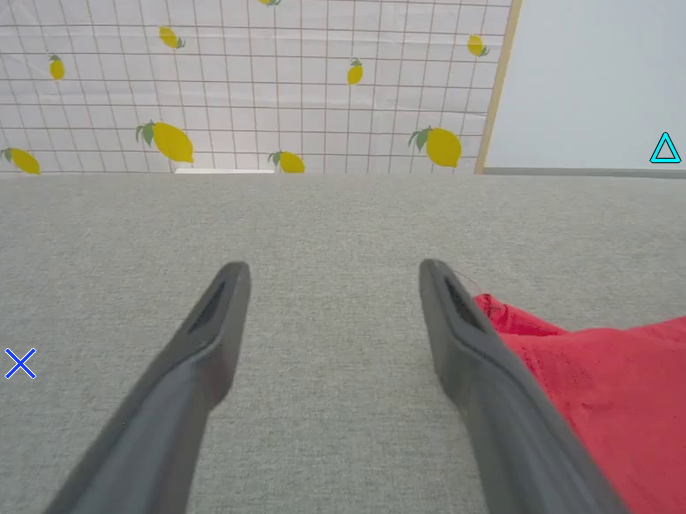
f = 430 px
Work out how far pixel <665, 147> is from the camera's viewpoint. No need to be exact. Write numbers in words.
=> one hundred nineteen centimetres
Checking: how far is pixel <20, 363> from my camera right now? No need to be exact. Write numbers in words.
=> twenty-two centimetres
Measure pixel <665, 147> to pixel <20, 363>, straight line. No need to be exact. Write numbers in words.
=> one hundred forty-seven centimetres
